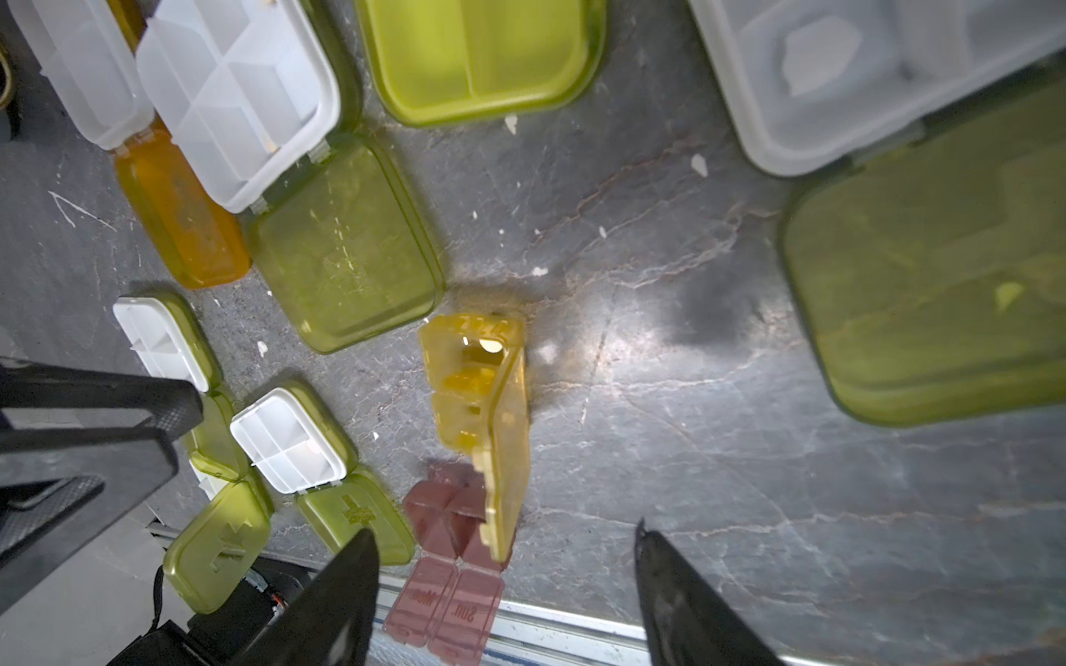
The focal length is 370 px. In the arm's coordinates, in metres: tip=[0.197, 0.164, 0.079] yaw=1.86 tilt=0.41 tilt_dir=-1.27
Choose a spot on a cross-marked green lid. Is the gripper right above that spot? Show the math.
Cross-marked green lid: pixel (923, 246)
Going straight down, the gripper lands at: (588, 384)
Gap right in the picture ≈ 0.082 m
Gap up in the picture ≈ 0.064 m
Picture right, in the arm's axes = (cos(yaw), sin(yaw)) = (cos(1.86), sin(1.86)) = (-0.285, 0.958)
Picture up, in the arm's axes = (-sin(yaw), cos(yaw)) = (-0.958, -0.285)
Move = gap right × picture right + gap up × picture up = 0.082 × (-0.285, 0.958) + 0.064 × (-0.958, -0.285) = (-0.085, 0.060) m
New position = tip + move = (0.197, 0.164) + (-0.085, 0.060) = (0.112, 0.224) m
Distance to move = √((-0.085)² + 0.060²) = 0.104 m
Lined up (within 0.02 m)? 0.104 ≥ 0.02, so no
